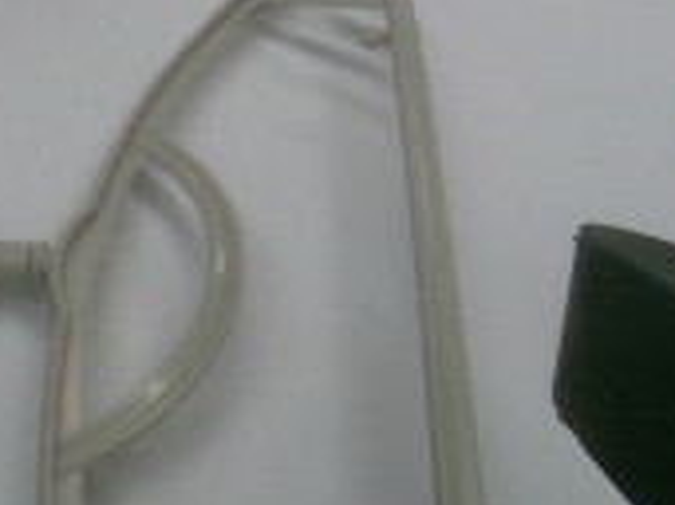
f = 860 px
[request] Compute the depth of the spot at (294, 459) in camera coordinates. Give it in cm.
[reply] 21.9
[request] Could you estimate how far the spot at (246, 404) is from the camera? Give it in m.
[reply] 0.226
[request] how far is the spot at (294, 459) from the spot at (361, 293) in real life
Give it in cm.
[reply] 5.9
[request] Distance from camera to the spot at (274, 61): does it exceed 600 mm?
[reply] No
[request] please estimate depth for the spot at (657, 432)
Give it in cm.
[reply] 9.3
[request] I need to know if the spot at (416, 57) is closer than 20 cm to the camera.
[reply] No
